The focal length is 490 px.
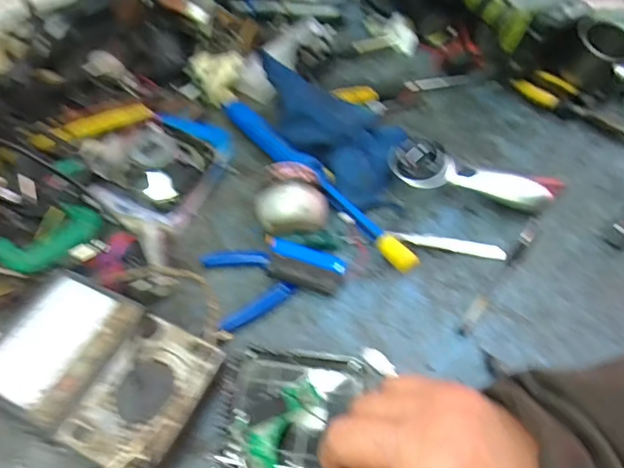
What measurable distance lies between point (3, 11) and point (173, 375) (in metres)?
0.498

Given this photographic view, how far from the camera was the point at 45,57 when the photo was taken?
0.558m

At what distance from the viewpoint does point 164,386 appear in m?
0.358

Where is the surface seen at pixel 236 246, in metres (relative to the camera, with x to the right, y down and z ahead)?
(-0.075, 0.012, 0.482)

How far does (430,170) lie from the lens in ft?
1.588

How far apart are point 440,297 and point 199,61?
1.305 feet

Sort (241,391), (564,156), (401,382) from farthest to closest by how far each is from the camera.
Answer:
(564,156), (241,391), (401,382)

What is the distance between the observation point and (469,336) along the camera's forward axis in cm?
41.7

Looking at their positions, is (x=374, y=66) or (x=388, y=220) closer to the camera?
(x=388, y=220)

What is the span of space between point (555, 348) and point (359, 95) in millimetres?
344

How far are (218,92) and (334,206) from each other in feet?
0.774

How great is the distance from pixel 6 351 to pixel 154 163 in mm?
211

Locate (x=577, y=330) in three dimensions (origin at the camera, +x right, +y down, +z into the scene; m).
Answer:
(0.224, 0.082, 0.422)

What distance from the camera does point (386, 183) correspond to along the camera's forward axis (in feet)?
1.700

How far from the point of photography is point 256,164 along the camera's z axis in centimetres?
55.5

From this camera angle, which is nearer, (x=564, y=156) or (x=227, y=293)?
(x=227, y=293)

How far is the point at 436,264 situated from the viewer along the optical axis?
1.520 feet

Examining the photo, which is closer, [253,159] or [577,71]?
[253,159]

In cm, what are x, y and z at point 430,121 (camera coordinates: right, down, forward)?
(14.3, -13.7, 59.7)

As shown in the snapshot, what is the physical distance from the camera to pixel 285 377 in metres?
0.391

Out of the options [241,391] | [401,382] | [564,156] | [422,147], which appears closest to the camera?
[401,382]

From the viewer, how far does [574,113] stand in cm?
59.2

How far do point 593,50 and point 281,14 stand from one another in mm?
402
